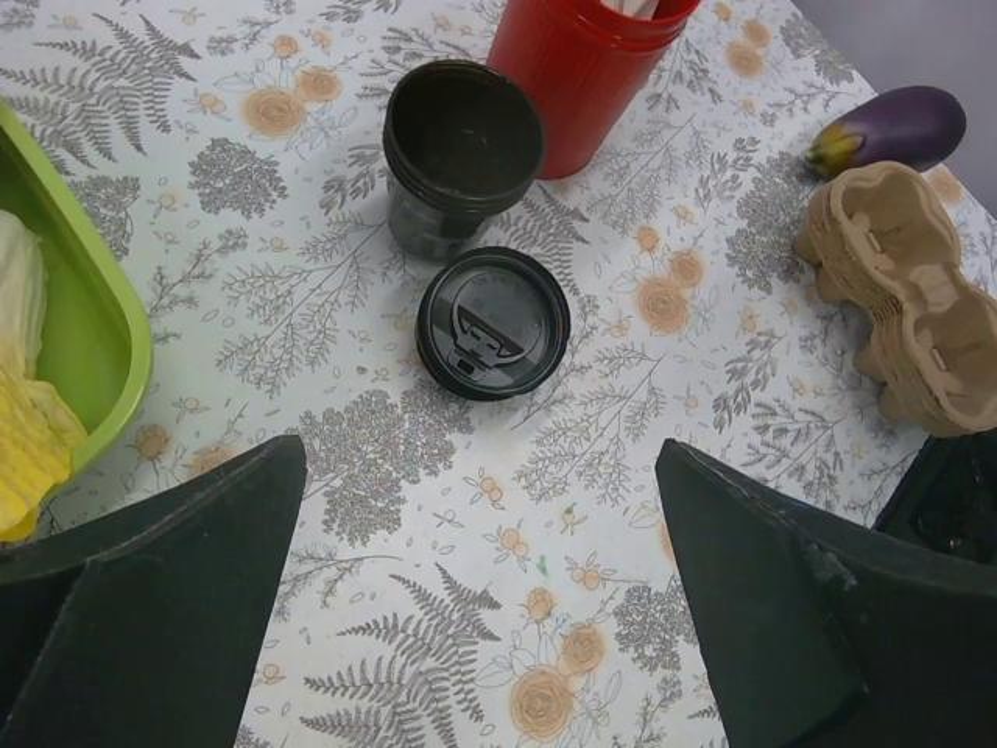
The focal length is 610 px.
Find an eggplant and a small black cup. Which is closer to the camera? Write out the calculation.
Eggplant: at (896, 125), depth ≈ 50.0 cm
Small black cup: at (463, 148), depth ≈ 37.0 cm
Comparison: 37.0 < 50.0
Closer: small black cup
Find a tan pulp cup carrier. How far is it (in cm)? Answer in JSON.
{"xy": [912, 296], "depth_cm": 45.3}
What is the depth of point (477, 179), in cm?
37.1
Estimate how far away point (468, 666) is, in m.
0.363
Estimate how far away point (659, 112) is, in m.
0.521
